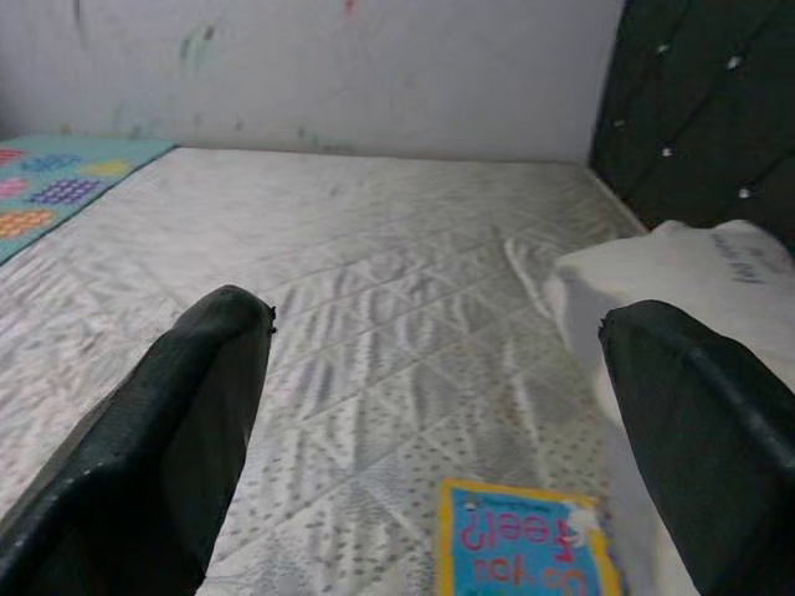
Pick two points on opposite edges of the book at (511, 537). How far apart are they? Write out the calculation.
Actual size ≈ 16.8 cm
Edge pixels: (439, 537), (608, 537)
Size in pixels = 608 - 439 = 169 px
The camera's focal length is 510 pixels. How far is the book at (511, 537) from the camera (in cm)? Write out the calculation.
Distance from the camera = focal length * actual size / size in pixels = 510 * 16.8 / 169 = 50.7 cm
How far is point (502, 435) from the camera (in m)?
0.607
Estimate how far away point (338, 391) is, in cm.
65.7
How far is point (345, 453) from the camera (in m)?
0.571
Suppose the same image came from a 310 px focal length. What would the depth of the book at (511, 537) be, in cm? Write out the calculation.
Distance from the camera = focal length * actual size / size in pixels = 310 * 16.8 / 169 = 30.8 cm
